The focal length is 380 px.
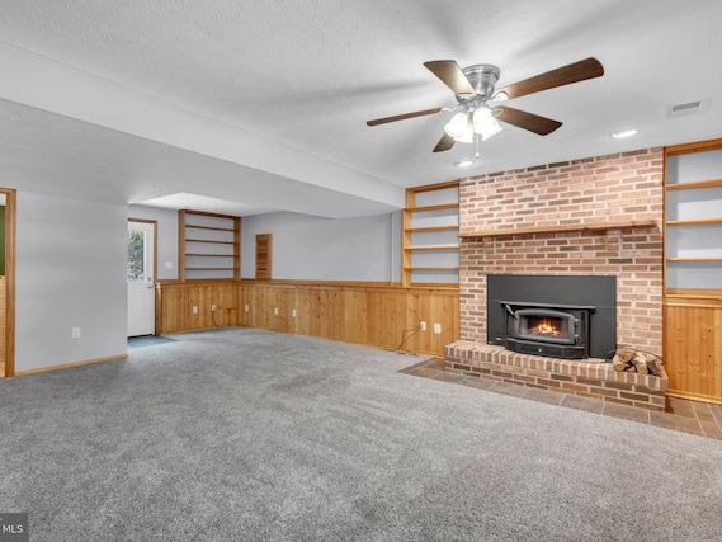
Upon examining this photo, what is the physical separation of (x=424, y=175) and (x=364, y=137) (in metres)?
1.58

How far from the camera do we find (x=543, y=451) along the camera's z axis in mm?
2487

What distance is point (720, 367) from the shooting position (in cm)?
347

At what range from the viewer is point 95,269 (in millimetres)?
4718

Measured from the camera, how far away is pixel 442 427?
9.28ft

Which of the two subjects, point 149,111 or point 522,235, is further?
point 522,235

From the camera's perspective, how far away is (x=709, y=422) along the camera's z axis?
3.04m

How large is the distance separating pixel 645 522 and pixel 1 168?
16.9 feet

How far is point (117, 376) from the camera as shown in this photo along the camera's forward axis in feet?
13.3

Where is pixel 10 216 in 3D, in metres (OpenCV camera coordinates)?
(-3.88, -0.60, 4.00)

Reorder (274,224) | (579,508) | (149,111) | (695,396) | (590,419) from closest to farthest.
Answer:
(579,508)
(149,111)
(590,419)
(695,396)
(274,224)

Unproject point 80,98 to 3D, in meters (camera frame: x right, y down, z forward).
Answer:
(-1.66, -1.02, 2.15)

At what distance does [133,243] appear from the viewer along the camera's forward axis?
22.3 ft

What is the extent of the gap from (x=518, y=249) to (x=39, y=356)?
5.71m

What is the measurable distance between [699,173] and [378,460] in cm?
390

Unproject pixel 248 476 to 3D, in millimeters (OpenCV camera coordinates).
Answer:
(-638, 1157, 2094)

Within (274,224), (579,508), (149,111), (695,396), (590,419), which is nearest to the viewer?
(579,508)

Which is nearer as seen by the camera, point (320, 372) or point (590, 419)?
point (590, 419)

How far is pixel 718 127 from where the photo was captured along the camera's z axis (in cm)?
318

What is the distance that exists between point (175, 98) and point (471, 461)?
305 centimetres

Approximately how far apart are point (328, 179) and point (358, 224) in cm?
222

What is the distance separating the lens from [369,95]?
8.26 ft
